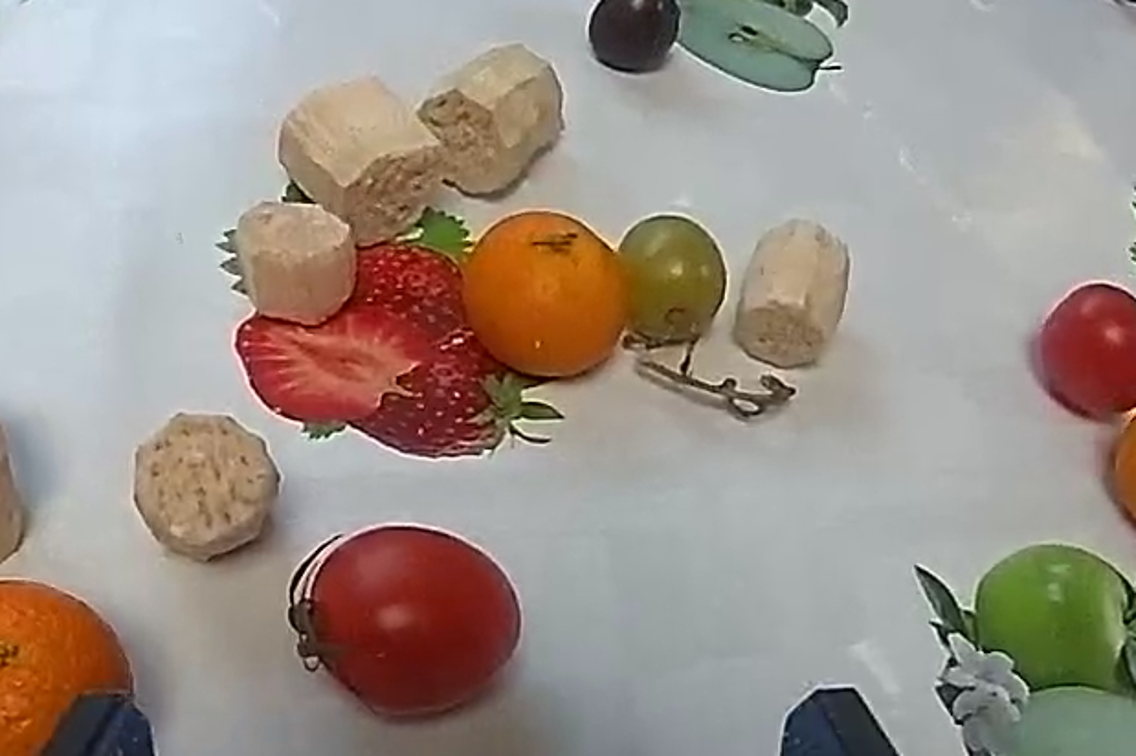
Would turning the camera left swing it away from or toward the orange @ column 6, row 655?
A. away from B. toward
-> B
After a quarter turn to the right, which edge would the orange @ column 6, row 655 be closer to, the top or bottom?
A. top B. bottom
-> A
